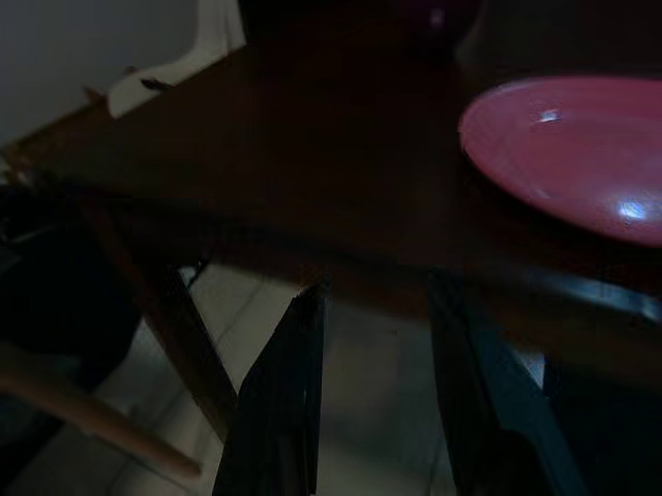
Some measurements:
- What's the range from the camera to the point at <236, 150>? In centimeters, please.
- The point at <236, 150> sits about 30.7 centimeters away.
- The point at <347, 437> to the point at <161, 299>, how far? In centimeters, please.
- The distance is about 52.9 centimeters.
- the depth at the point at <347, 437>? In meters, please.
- It's roughly 0.763 meters from the lens.
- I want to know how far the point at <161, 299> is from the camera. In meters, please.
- Maybe 0.372 meters.
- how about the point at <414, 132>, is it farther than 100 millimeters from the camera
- Yes
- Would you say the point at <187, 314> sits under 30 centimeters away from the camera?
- No
